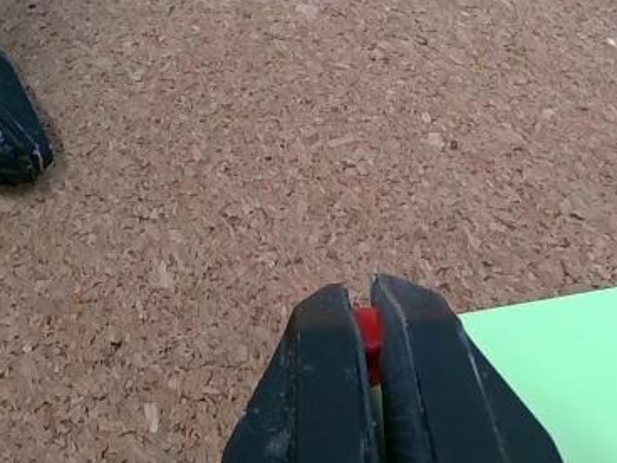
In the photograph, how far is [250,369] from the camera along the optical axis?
10.2 cm

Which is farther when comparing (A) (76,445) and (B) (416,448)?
(A) (76,445)

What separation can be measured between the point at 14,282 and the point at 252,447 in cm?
6.5

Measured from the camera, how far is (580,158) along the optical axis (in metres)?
0.13

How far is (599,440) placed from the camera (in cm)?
9.5

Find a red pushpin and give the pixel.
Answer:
(364, 329)

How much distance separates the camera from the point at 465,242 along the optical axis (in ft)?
0.39

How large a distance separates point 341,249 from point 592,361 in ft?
0.15

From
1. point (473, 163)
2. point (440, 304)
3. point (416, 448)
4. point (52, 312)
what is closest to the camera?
point (416, 448)

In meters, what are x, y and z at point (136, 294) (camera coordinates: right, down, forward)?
(-0.029, 0.011, 0.110)

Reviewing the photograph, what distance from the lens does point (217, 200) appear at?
0.12 meters

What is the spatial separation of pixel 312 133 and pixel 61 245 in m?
0.05

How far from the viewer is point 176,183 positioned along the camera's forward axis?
126 millimetres

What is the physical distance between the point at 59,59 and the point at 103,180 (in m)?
0.04

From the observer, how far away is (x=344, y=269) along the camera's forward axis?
0.11 metres

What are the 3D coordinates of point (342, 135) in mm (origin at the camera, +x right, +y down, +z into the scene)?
(7, -20, 135)

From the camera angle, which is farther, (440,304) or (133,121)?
(133,121)

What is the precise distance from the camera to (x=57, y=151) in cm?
13.1
